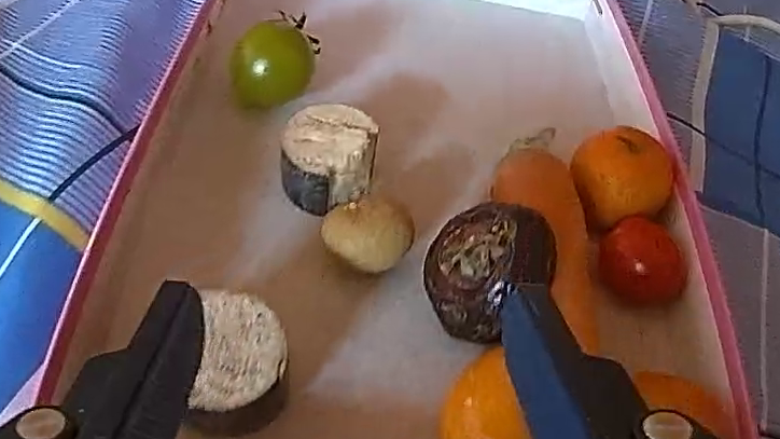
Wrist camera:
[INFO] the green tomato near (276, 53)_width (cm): 3.5
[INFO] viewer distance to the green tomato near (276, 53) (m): 0.243
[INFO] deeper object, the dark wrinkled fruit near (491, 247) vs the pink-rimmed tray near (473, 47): pink-rimmed tray
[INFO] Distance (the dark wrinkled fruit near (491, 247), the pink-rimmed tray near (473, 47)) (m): 0.146
